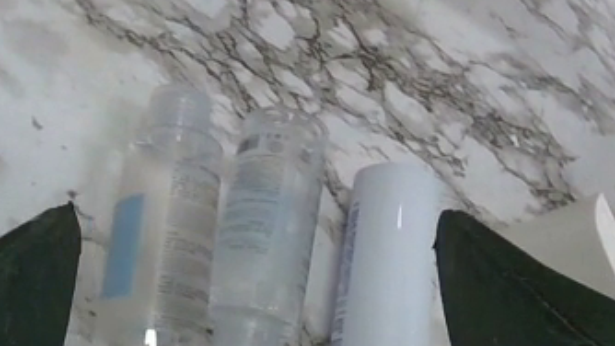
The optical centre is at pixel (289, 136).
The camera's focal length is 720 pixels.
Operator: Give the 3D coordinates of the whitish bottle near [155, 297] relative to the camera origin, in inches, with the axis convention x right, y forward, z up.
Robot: (-1.9, 10.2, -2.3)
